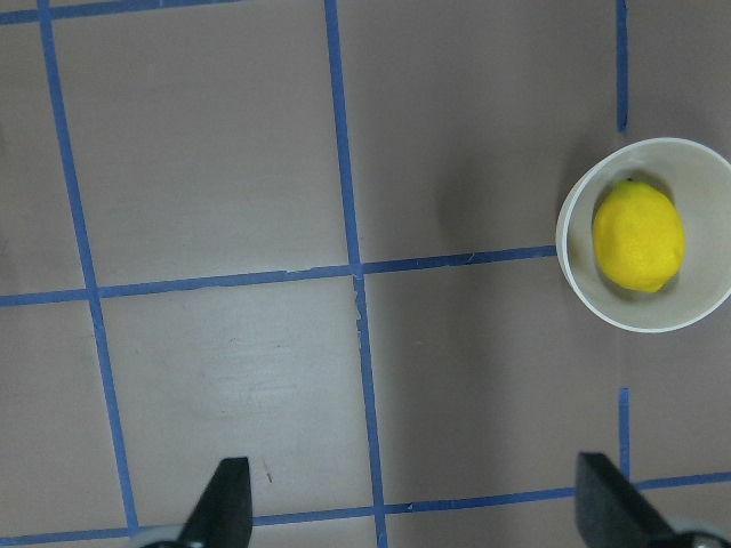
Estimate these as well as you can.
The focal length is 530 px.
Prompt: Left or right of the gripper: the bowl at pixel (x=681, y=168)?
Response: That's right.

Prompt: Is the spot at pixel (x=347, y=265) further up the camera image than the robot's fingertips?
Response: Yes.

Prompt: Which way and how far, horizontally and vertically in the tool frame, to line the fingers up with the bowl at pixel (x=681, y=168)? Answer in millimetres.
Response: Move the gripper 236 millimetres right and 113 millimetres up.

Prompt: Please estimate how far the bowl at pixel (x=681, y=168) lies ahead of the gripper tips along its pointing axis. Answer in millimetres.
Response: 281 millimetres forward.

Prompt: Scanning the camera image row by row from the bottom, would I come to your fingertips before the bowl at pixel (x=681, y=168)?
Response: Yes.

